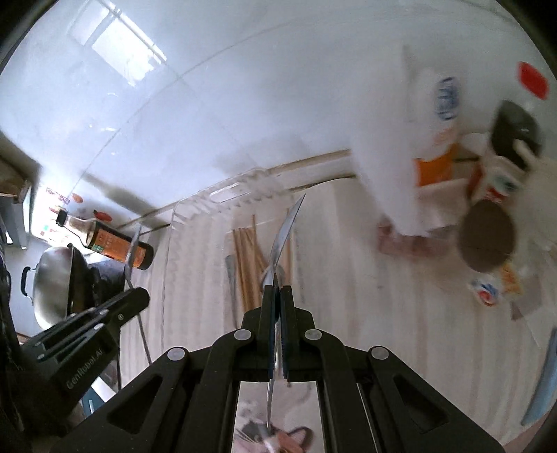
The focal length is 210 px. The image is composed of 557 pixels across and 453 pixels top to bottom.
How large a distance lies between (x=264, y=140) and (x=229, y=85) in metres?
0.09

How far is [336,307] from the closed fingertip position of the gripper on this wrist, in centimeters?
14.8

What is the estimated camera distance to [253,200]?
0.35 metres

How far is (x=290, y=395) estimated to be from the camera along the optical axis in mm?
226

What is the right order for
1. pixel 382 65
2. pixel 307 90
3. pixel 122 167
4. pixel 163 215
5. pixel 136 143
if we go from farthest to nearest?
pixel 163 215 > pixel 122 167 > pixel 136 143 > pixel 307 90 > pixel 382 65

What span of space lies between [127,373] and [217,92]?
615mm

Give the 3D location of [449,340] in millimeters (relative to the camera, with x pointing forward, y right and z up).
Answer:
(173, 204, -123)

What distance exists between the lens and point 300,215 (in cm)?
31.3

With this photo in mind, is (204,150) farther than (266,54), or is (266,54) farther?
(204,150)

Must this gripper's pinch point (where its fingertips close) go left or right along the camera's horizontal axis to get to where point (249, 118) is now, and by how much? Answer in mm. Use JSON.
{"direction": "left", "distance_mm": 34}

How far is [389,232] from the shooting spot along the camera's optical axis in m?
0.25

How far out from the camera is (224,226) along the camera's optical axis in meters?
0.37

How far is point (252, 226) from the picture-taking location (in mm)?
342

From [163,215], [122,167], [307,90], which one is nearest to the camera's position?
[307,90]

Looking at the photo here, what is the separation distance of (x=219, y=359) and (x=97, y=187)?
16.72 inches

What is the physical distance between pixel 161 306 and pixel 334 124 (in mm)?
439

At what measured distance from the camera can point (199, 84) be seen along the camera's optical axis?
0.546 feet

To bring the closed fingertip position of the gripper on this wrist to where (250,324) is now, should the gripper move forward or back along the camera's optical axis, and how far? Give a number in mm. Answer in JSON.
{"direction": "back", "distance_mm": 39}

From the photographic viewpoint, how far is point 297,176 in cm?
30.3

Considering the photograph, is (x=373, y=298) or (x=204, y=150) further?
(x=204, y=150)

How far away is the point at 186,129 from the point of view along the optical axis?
0.22 m

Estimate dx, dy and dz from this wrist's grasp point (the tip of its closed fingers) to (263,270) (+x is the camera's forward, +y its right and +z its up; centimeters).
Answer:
(17.3, -2.3, -1.1)

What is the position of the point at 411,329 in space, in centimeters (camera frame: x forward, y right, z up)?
(20.0, 15.6, -10.8)

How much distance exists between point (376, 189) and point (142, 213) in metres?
0.44

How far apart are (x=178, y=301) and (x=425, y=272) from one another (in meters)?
0.40

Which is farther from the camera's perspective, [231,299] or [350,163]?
[231,299]

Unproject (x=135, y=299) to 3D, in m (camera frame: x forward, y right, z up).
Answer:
(0.140, -0.114, -0.050)
